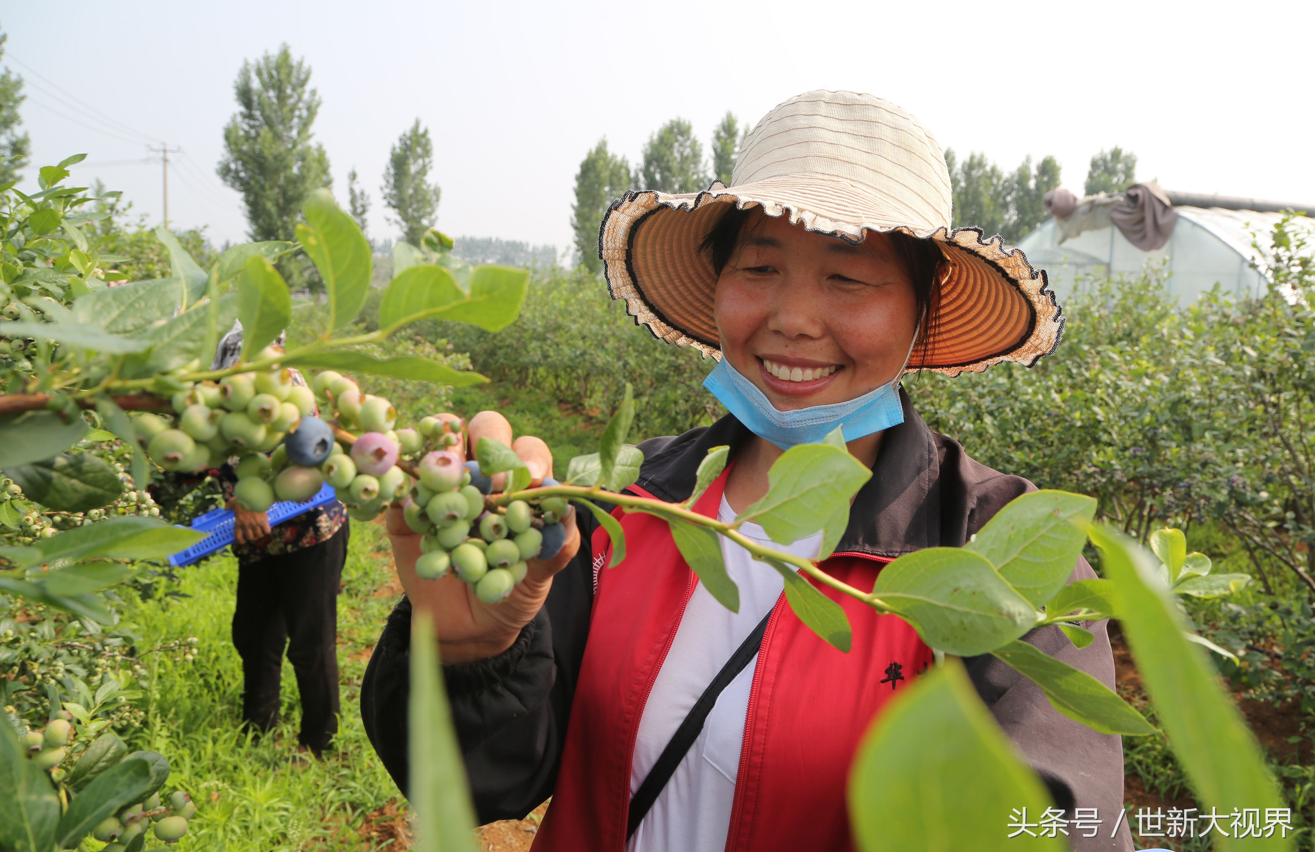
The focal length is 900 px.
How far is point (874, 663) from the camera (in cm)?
61.5
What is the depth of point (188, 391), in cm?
29.0
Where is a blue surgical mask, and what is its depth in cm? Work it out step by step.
Pixel: (804, 420)
Endpoints: (704, 386), (901, 422)
Apparent size = √((901 − 704)² + (422 − 386)²) = 200 px
Physical size ≈ 16.1 cm
Distance from the camera = focal length × physical size ÷ apparent size = 900 × 16.1 ÷ 200 = 72.5 cm
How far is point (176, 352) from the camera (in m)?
0.286
